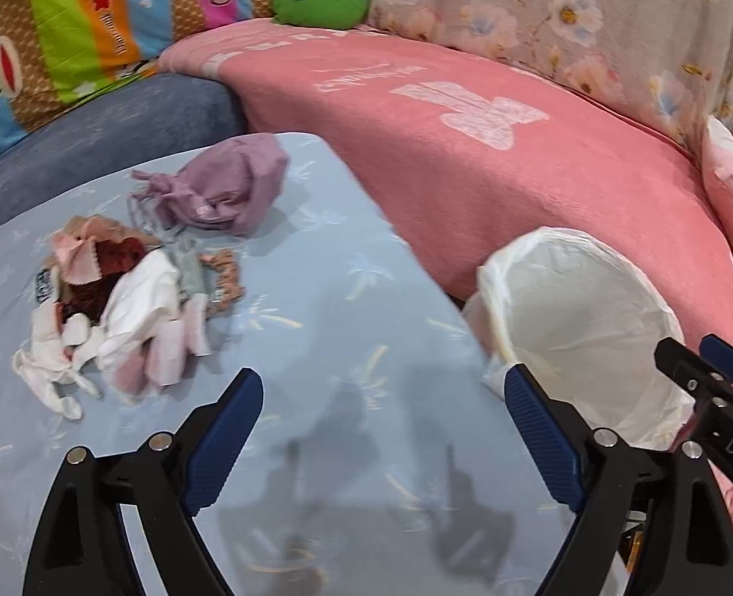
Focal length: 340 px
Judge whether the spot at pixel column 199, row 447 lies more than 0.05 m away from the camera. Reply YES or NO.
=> YES
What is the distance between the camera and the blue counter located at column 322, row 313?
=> 0.26 m
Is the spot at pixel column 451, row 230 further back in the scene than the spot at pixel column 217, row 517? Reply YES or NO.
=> YES
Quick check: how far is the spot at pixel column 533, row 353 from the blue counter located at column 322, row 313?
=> 0.34 m
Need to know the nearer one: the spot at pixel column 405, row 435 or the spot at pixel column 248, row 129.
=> the spot at pixel column 405, row 435
